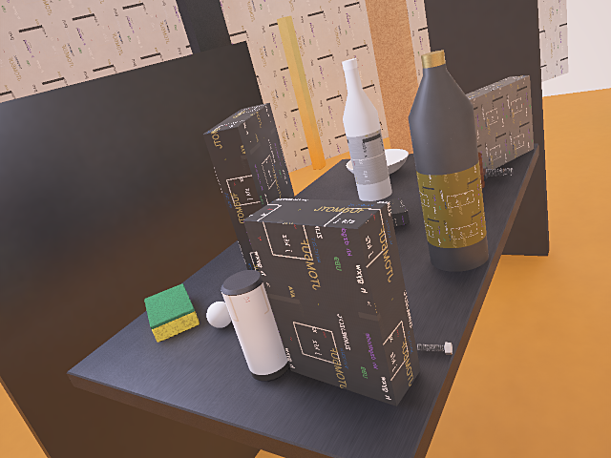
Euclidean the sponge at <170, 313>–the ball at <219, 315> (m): 0.091
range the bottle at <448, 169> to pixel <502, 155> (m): 0.486
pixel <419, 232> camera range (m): 0.857
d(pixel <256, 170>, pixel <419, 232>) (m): 0.326
